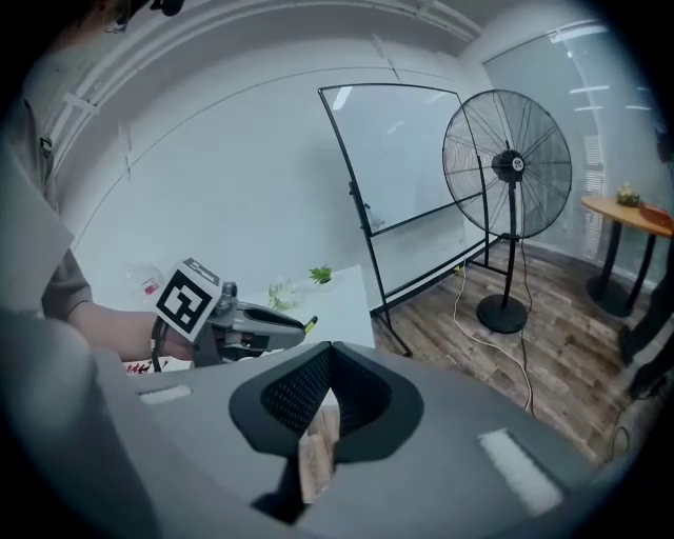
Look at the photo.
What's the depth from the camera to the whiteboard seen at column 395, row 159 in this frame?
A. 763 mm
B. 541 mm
A
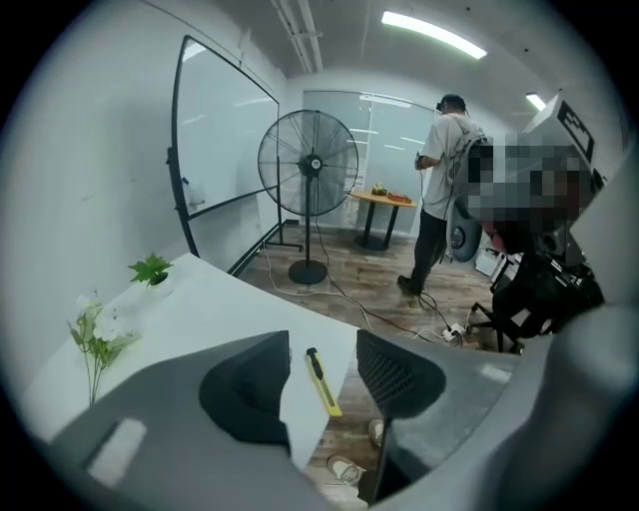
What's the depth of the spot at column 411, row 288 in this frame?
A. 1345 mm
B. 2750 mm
A
